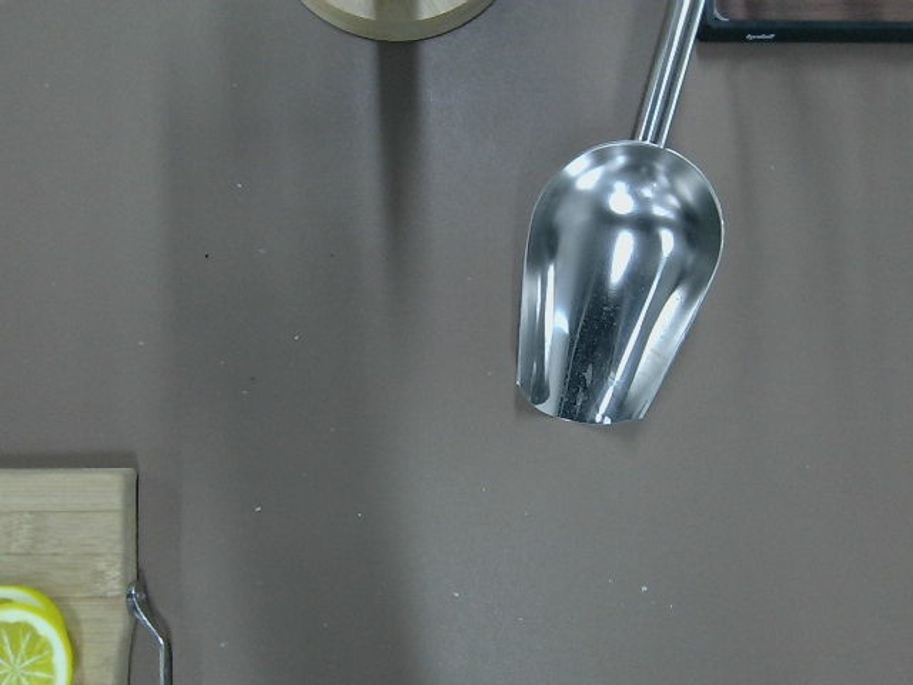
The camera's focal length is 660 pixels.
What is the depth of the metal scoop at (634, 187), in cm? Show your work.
True size ≈ 22.3 cm
Edges: (595, 423), (659, 36)
Size in the image = √((659 − 595)² + (423 − 36)²) = 392 px
Distance = focal length × true size / size in the image = 660 × 22.3 / 392 = 37.5 cm
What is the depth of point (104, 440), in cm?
36.5
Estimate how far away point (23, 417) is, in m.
0.365
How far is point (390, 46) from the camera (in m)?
0.378
